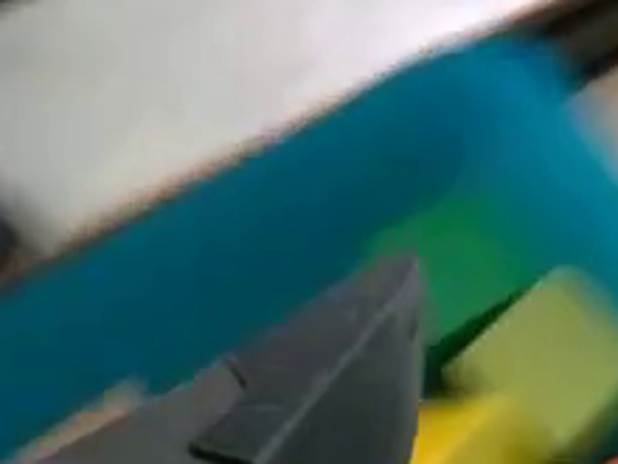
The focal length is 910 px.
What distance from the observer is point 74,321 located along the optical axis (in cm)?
19.2

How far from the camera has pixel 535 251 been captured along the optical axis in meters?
0.195

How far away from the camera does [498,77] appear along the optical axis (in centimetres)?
17.9

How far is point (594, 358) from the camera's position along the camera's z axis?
7.06 inches

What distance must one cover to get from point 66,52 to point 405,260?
4.962 feet

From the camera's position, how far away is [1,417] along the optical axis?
0.660 ft

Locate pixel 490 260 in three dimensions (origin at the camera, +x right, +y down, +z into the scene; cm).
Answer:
(4.0, 0.6, 19.7)

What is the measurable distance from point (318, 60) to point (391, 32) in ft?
0.387

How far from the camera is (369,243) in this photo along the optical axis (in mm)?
206

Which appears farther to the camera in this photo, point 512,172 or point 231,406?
point 512,172

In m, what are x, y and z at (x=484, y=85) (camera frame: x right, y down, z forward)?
(0.036, -0.030, 0.181)

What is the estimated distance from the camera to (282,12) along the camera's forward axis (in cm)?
145.4

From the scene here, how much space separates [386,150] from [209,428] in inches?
5.02

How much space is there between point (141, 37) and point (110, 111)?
142mm

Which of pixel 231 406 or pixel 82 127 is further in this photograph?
pixel 82 127

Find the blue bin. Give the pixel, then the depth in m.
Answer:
(448, 178), 0.203 m

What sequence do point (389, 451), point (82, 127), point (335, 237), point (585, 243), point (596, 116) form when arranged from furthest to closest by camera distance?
point (82, 127)
point (596, 116)
point (335, 237)
point (585, 243)
point (389, 451)

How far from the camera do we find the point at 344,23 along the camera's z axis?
1.410m
